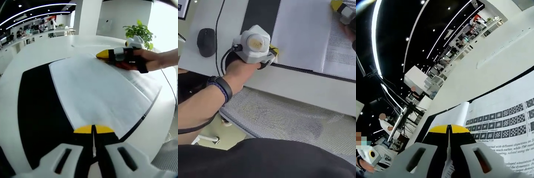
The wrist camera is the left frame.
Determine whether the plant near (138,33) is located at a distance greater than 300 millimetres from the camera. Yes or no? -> Yes.
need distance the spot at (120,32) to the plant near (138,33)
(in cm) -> 229 centimetres.
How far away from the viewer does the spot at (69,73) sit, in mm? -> 216 millimetres.
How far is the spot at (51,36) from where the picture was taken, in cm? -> 298 centimetres.
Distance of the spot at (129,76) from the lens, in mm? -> 226 millimetres.
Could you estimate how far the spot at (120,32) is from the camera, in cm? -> 216 centimetres.
